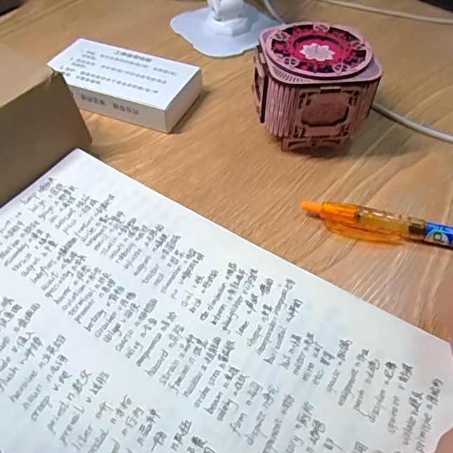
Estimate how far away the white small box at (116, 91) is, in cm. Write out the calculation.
Edge pixels: (47, 63), (195, 100)
True size ~ 11.1 cm
Size in the image = sqrt((195 - 47)**2 + (100 - 63)**2) = 153 px
Focal length ~ 430 px
Depth = focal length * true size / size in the image = 430 * 11.1 / 153 = 31.2 cm
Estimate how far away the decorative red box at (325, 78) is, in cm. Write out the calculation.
Edge pixels: (252, 83), (379, 83)
True size ~ 8.2 cm
Size in the image = 379 - 252 = 127 px
Depth = focal length * true size / size in the image = 430 * 8.2 / 127 = 27.8 cm
